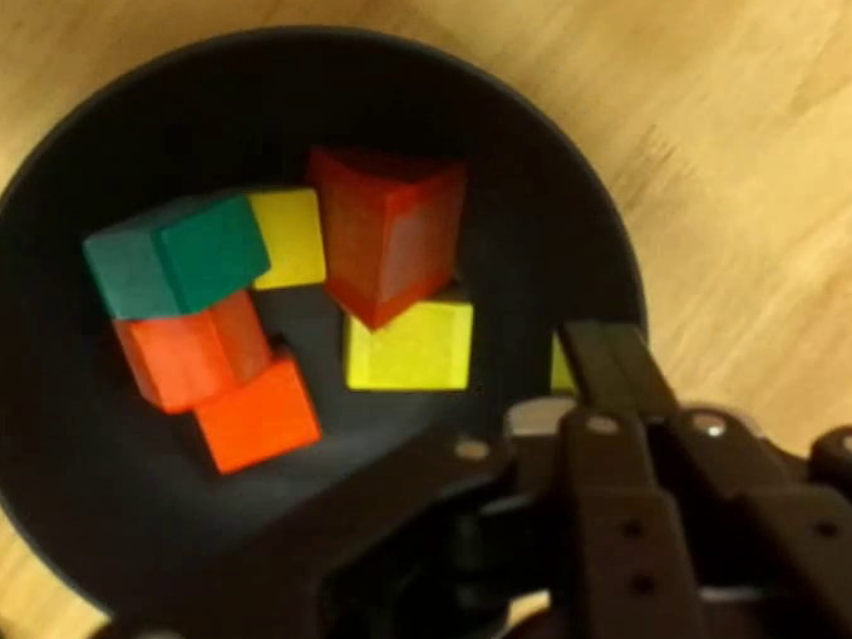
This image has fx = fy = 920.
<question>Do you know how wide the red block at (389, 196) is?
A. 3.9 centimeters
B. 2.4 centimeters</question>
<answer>A. 3.9 centimeters</answer>
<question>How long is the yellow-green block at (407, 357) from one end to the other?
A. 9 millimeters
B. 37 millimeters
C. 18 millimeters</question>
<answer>B. 37 millimeters</answer>
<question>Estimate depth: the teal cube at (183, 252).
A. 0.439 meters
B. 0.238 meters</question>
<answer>B. 0.238 meters</answer>
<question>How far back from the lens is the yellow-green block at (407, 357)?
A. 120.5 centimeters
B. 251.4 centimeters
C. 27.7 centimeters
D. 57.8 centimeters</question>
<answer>C. 27.7 centimeters</answer>
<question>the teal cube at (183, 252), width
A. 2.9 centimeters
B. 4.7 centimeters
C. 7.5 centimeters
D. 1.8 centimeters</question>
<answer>A. 2.9 centimeters</answer>
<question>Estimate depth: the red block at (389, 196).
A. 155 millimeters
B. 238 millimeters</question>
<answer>B. 238 millimeters</answer>
